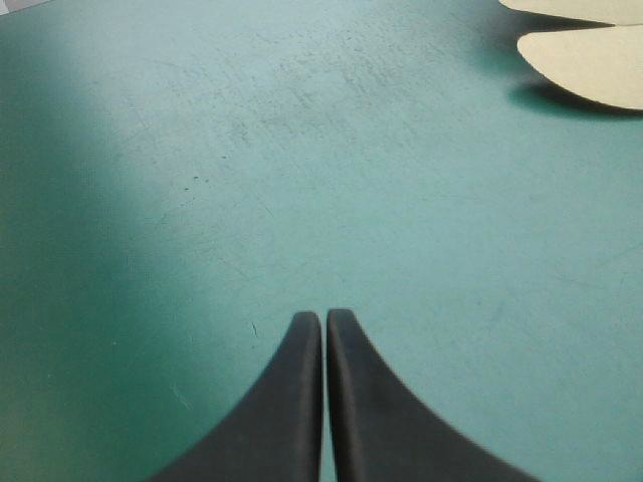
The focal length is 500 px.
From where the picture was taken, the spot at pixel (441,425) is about 2.8 in away.
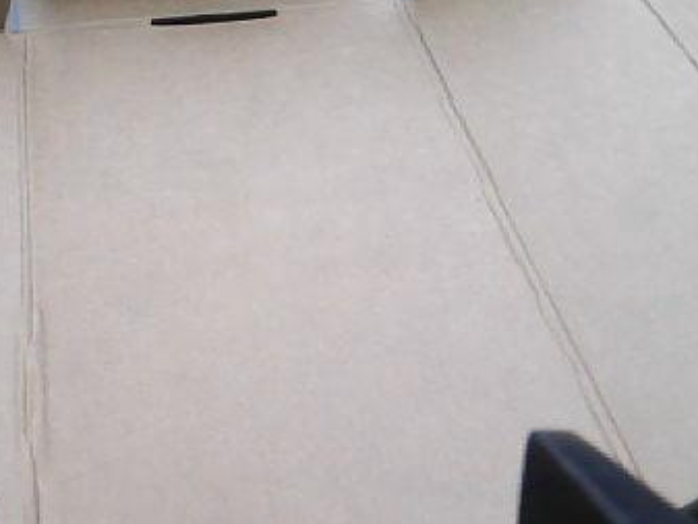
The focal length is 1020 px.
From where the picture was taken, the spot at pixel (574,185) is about 16.2 in away.
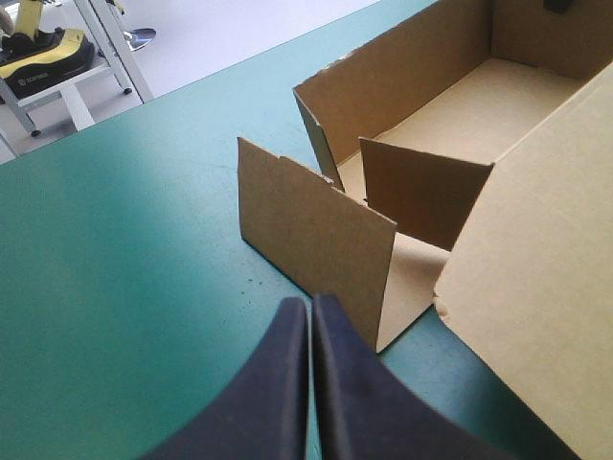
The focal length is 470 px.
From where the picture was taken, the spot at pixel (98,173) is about 23.3 in away.
